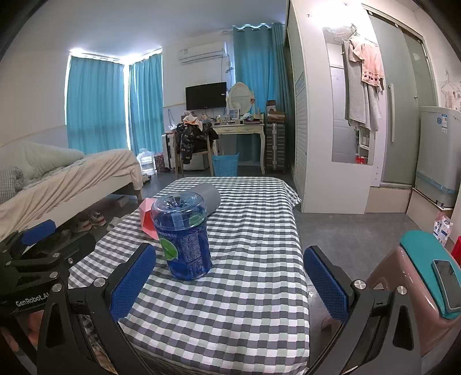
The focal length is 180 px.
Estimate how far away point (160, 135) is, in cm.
316.2
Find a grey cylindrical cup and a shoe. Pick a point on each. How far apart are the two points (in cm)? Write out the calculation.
Grey cylindrical cup: pixel (210, 194), depth ≈ 37.1 cm
Shoe: pixel (96, 218), depth ≈ 124.2 cm
Gap across the image ≈ 116.3 cm
Depth gap = 124.2 - 37.1 = 87.1 cm
Straight-line distance = sqrt(gap across the image^2 + depth gap^2) = sqrt(116.3^2 + 87.1^2) = 145.3 cm
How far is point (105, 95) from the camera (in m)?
2.36
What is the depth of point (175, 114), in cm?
285.9
